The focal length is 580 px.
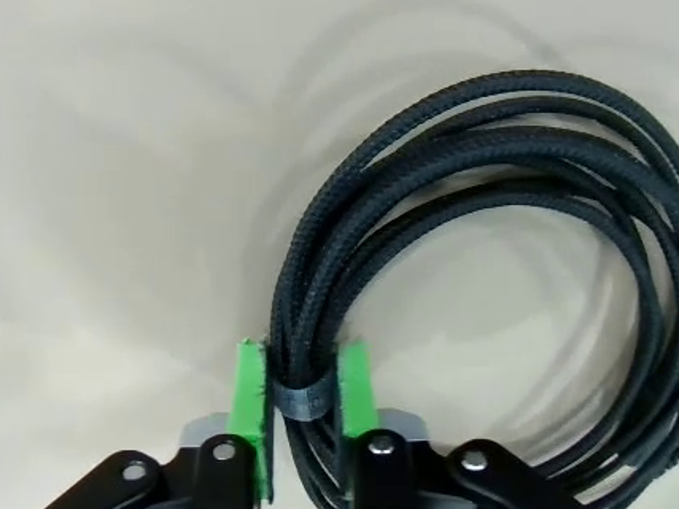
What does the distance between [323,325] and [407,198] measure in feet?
0.13

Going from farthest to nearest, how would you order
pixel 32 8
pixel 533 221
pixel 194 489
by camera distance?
pixel 533 221 → pixel 32 8 → pixel 194 489

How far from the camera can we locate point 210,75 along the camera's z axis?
13.3 cm

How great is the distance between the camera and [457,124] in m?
0.14

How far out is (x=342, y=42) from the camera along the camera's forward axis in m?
0.13

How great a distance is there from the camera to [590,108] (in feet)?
0.45

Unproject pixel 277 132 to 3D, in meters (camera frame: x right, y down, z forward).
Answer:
(-0.015, -0.030, 0.140)

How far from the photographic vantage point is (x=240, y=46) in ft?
0.43

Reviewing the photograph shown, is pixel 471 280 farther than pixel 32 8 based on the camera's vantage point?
Yes

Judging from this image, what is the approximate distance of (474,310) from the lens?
162 millimetres

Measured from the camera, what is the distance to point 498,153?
13.4 centimetres

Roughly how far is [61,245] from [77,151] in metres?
0.03

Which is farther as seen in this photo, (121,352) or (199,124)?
(121,352)

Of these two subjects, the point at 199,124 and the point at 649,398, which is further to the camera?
the point at 649,398

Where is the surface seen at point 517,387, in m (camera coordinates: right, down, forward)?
(0.056, 0.042, 0.173)

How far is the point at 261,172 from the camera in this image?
0.14 metres

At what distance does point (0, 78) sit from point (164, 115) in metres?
0.05

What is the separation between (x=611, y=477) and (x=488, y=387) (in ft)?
0.23

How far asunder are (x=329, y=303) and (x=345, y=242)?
18 millimetres

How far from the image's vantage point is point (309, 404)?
149 mm

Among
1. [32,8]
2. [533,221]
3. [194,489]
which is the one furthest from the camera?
[533,221]

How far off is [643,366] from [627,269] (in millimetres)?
32

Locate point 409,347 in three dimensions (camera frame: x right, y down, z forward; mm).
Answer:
(20, 27, 165)
